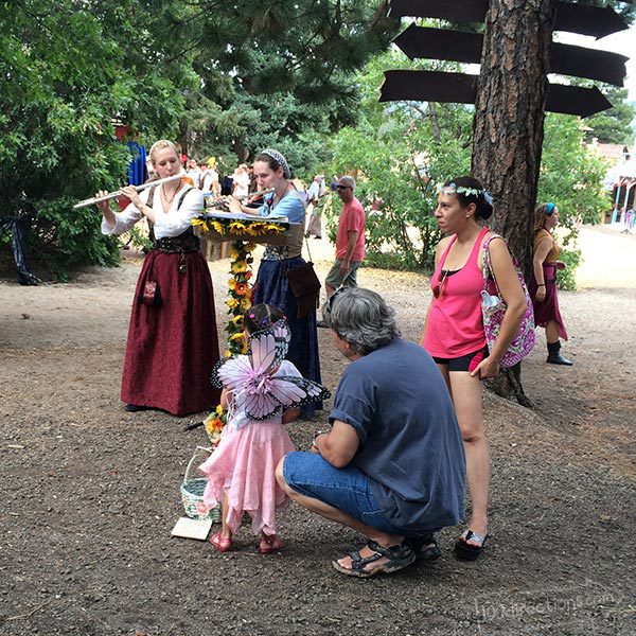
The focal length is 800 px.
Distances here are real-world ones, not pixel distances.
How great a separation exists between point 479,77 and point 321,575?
4.30m

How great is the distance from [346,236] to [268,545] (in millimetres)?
6024

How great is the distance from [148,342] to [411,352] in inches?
115

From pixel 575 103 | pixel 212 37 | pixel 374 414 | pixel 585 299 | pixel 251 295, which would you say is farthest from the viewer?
pixel 585 299

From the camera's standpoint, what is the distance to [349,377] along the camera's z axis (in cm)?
310

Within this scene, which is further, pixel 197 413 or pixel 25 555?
pixel 197 413

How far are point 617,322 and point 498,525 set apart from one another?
9093 millimetres

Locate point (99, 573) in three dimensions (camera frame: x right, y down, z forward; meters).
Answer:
(-0.91, 1.07, 3.35)

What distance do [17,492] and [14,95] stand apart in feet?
15.4

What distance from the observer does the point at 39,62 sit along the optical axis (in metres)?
8.26

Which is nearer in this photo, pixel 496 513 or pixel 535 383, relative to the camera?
pixel 496 513

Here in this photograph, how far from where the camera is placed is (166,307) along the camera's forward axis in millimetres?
5586

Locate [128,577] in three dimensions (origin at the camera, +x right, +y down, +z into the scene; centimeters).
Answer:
(-79, 108, 334)

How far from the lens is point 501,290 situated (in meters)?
3.64

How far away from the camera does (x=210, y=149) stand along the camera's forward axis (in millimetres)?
24453

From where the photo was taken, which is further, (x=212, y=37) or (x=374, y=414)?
(x=212, y=37)

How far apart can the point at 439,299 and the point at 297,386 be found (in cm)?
85

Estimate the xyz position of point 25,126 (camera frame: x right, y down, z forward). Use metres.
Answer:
(-4.39, -2.88, 12.09)

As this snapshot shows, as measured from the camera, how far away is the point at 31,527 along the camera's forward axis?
380 centimetres

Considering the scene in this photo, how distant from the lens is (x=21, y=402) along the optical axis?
5.85 m

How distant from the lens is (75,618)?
2988mm

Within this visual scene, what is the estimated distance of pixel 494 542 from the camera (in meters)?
3.86

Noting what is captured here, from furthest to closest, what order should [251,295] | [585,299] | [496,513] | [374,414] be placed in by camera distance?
[585,299] → [251,295] → [496,513] → [374,414]
